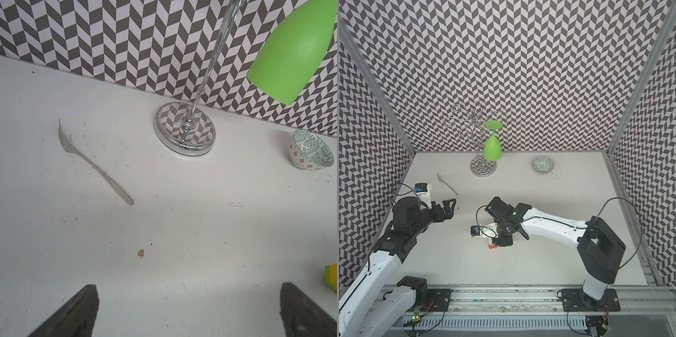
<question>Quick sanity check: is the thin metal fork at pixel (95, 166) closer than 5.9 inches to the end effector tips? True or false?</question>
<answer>false</answer>
